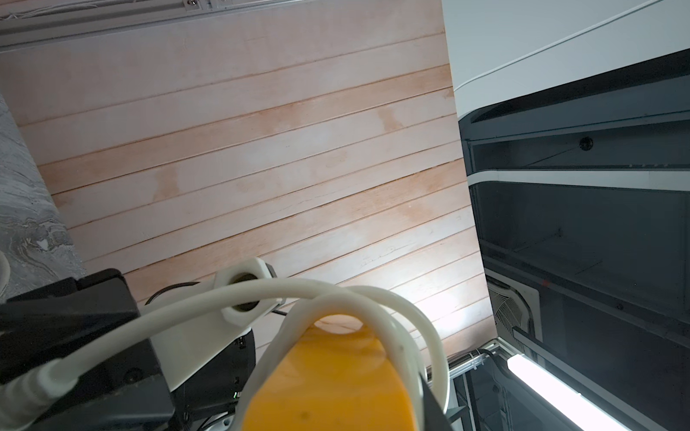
### Which is further off, the spot at (541, 310) or the spot at (339, 278)?
spot at (541, 310)

### From where this photo was taken, how far away is the spot at (305, 207)? [metres]
0.723

### What's the distance from my viewpoint to the spot at (626, 267)? [metres]
2.158

### Depth-wise, the spot at (471, 240) or the spot at (360, 77): which comes first?
spot at (360, 77)

